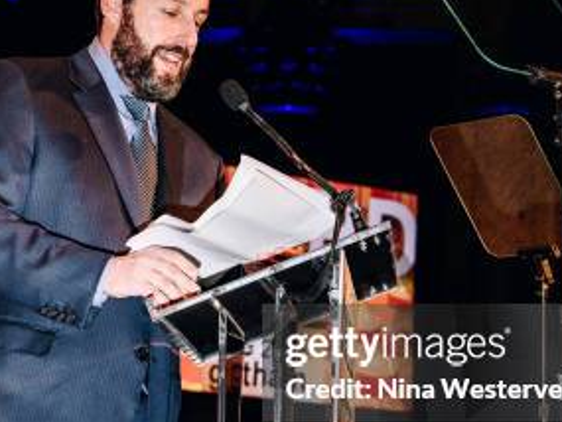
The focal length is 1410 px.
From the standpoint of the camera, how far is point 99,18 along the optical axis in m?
2.50

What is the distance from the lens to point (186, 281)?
201 centimetres

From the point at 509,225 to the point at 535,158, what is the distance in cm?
23

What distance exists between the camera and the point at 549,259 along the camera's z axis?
3748 millimetres

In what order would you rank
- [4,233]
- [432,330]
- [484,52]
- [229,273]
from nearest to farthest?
[4,233], [229,273], [484,52], [432,330]

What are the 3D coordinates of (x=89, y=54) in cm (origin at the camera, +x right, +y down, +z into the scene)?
(-33, -27, 239)

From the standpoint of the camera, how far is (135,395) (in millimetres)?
2192

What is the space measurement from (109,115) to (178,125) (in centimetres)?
22

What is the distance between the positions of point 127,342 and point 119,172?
28cm

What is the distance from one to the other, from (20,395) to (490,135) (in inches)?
71.5

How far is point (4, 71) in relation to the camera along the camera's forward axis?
2242 millimetres

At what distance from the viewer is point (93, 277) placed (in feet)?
6.80

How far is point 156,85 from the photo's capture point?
2332 millimetres

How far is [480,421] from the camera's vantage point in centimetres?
840

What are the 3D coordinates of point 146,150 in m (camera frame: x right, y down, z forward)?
(-0.23, -0.10, 2.37)

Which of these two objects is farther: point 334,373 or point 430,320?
point 430,320

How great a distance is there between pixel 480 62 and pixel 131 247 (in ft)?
21.8

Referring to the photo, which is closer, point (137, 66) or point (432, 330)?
point (137, 66)

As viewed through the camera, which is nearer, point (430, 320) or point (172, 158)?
point (172, 158)

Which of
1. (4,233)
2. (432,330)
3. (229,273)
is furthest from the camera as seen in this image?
(432,330)

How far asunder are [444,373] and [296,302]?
4461mm

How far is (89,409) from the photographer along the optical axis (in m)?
2.14

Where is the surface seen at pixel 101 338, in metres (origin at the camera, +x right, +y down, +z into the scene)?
(-0.28, 0.20, 2.19)
